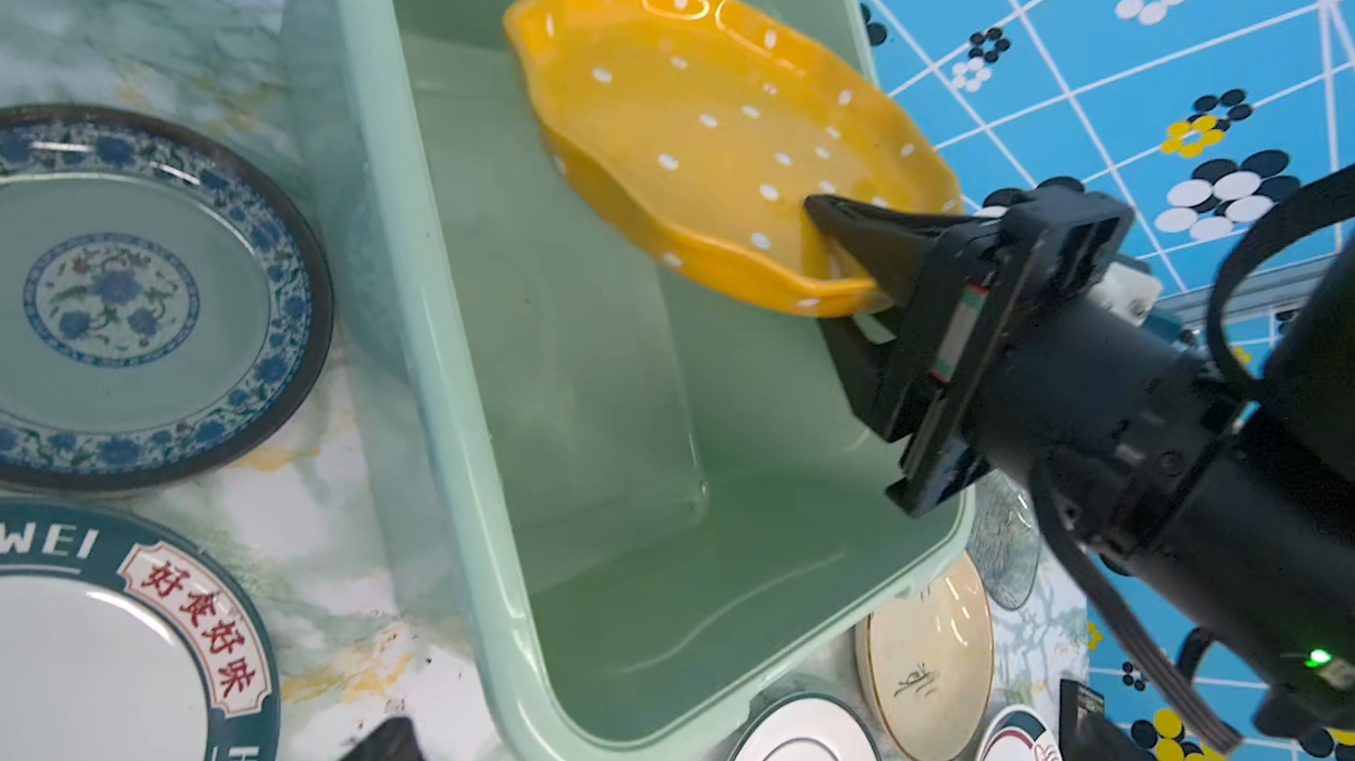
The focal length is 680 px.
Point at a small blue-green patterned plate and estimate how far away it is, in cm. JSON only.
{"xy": [70, 282], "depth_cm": 27.9}
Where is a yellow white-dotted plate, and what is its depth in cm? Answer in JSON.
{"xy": [702, 118], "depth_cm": 28.3}
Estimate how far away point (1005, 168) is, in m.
0.78
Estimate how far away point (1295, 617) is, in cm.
14.5
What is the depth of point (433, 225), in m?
0.19
